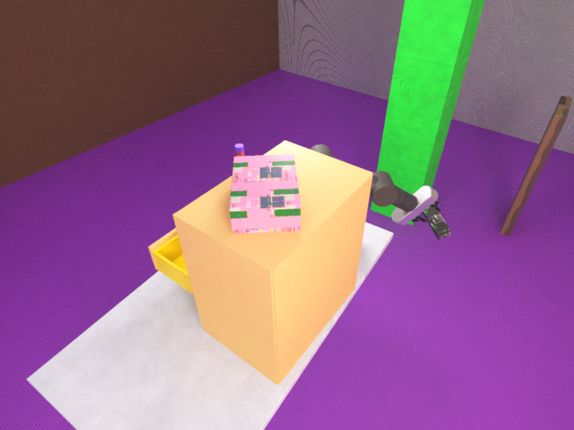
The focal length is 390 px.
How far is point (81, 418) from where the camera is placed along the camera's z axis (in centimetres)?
94.6

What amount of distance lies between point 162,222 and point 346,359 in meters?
1.50

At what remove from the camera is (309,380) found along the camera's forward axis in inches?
69.28

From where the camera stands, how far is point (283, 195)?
2.564 feet

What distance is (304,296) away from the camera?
90.5cm

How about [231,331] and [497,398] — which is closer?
[231,331]

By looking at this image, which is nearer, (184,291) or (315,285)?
(315,285)

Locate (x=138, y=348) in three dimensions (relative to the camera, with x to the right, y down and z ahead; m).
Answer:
(-0.418, 0.377, 1.089)

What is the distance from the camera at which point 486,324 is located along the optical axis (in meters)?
1.98

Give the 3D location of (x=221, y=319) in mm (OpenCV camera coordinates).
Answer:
(-170, 272, 1001)

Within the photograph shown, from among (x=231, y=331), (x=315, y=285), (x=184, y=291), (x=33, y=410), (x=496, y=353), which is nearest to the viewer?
(x=315, y=285)

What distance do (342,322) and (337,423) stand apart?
1.636ft

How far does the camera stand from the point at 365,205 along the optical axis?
1.01m

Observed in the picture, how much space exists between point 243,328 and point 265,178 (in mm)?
376

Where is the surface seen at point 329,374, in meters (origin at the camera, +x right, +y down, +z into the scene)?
(0.196, 0.732, 1.782)

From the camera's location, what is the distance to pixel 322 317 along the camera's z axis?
1083 mm

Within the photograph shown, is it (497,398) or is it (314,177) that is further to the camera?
(497,398)

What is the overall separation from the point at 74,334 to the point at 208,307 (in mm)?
1336

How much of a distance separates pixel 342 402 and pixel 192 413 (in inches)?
36.57

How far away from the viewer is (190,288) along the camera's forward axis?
1070 millimetres

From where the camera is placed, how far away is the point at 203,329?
1.12 m

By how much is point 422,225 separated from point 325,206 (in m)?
1.88

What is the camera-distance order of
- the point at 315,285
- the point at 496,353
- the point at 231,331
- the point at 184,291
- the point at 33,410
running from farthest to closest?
1. the point at 496,353
2. the point at 33,410
3. the point at 184,291
4. the point at 231,331
5. the point at 315,285
